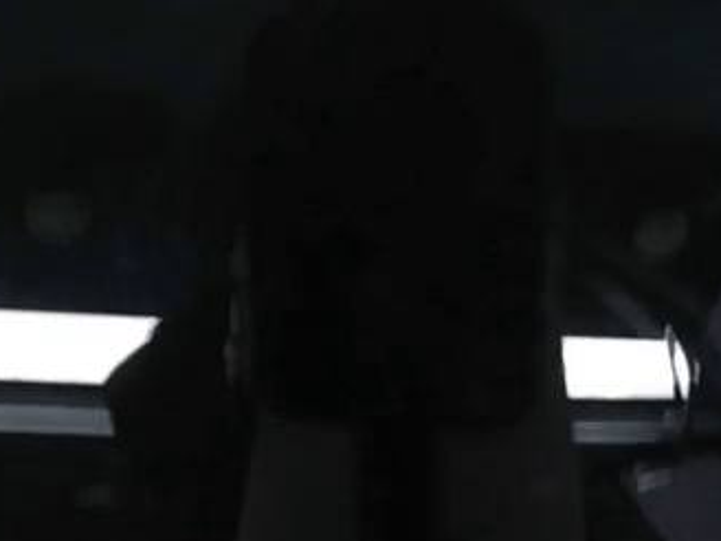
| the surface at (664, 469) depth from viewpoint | 3.4 inches |
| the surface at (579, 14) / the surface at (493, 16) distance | 0.3 inches |
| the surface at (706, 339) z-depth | 3.7 inches |
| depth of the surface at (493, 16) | 3.5 inches |
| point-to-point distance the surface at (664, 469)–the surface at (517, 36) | 1.4 inches |
